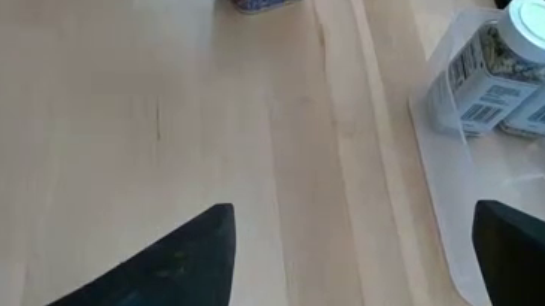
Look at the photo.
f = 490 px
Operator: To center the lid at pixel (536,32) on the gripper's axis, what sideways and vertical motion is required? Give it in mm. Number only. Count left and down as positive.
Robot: -125, -22
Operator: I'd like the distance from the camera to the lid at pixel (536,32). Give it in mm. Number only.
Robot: 285
